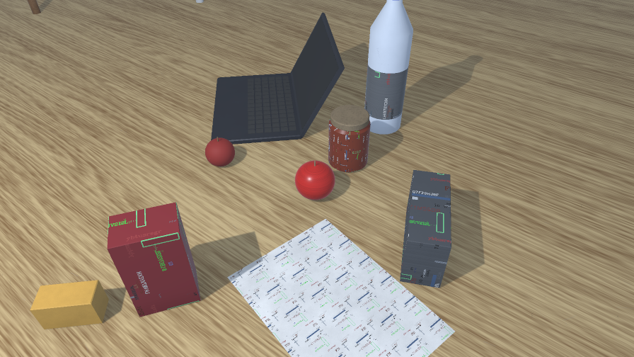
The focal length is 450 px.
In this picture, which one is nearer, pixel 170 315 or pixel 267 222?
pixel 170 315

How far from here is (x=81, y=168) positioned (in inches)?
37.29

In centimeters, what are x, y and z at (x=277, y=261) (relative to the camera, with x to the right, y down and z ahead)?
(-6.8, 14.0, 75.6)

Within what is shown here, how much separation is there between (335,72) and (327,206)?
286 mm

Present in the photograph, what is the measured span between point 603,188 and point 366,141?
0.481 meters

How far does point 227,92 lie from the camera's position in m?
1.164

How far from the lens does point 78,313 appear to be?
0.646 meters

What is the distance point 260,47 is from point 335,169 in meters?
0.639

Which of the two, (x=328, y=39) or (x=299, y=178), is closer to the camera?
(x=299, y=178)

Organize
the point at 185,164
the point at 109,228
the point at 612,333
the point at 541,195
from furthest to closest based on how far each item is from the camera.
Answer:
the point at 185,164 > the point at 541,195 > the point at 612,333 > the point at 109,228

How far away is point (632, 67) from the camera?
1.279 metres

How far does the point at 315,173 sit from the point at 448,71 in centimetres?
65.0

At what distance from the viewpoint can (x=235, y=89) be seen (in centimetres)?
117.5

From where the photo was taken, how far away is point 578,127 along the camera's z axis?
3.456ft

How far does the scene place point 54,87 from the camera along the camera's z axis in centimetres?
121.4

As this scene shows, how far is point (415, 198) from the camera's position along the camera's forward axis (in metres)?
0.727

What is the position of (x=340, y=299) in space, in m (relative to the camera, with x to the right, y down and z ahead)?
(0.037, 0.190, 0.697)
